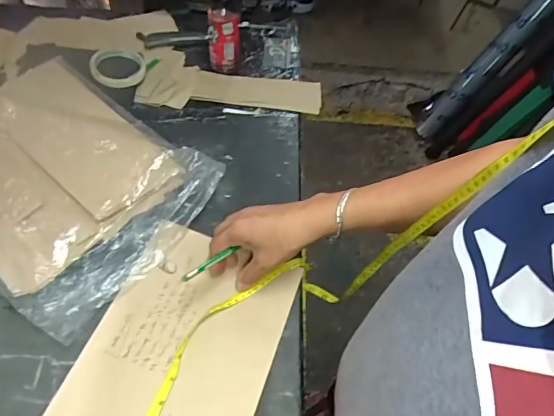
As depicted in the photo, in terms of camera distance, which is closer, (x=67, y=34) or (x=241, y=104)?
(x=241, y=104)

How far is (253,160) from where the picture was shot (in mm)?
686

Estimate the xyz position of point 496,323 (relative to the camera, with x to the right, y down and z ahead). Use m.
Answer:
(0.131, 0.068, 0.250)

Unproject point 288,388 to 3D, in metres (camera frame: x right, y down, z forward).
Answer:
(0.013, 0.201, 0.470)

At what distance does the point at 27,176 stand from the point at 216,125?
0.968 feet

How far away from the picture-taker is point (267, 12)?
2.198m

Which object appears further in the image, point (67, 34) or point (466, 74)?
point (466, 74)

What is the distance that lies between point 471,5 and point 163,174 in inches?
86.15

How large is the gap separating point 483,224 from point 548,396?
10.3 cm

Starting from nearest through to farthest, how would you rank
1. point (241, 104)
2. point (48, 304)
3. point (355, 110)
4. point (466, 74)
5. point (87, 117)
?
point (48, 304), point (87, 117), point (241, 104), point (466, 74), point (355, 110)

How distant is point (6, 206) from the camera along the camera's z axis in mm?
586

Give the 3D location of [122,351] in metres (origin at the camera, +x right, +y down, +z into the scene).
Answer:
(-0.179, 0.165, 0.486)

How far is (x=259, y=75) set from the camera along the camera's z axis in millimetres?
849

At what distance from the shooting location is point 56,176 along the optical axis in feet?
1.956

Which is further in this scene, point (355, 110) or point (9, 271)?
point (355, 110)

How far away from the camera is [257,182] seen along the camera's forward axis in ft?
2.147

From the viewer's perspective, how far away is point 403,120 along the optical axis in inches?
80.72

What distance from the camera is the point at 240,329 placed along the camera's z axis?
1.661ft

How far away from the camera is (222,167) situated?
0.574 metres

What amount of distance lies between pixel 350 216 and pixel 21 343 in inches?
16.03

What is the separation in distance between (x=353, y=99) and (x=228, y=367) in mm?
1821

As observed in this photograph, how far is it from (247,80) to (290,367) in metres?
0.547

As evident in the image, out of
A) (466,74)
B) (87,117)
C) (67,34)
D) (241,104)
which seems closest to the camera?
(87,117)
